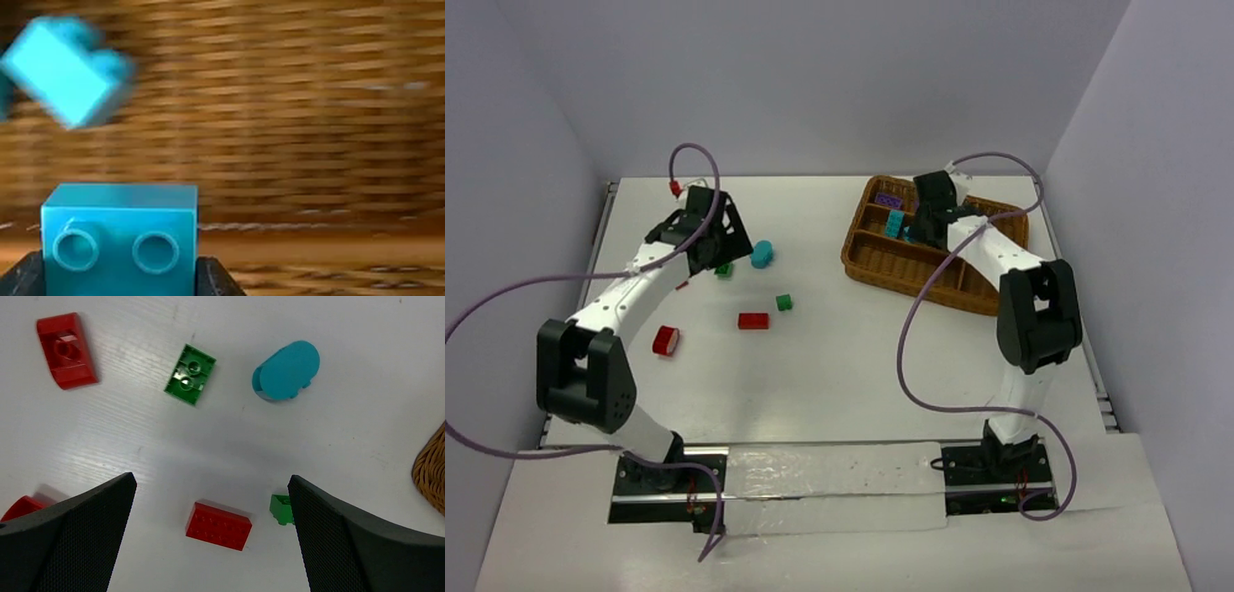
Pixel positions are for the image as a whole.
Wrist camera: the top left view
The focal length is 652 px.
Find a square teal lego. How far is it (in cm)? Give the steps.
Pixel: (119, 265)
Edges: (46, 264), (194, 268)
Size in the image = sqrt((194 - 46)^2 + (268 - 264)^2) = 148 px
Actual size: about 3.1 cm
Distance from the camera = focal length * actual size / size in the image = 652 * 3.1 / 148 = 13.7 cm
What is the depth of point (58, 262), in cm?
13.4
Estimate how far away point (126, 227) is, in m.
0.13
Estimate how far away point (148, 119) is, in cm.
22.8
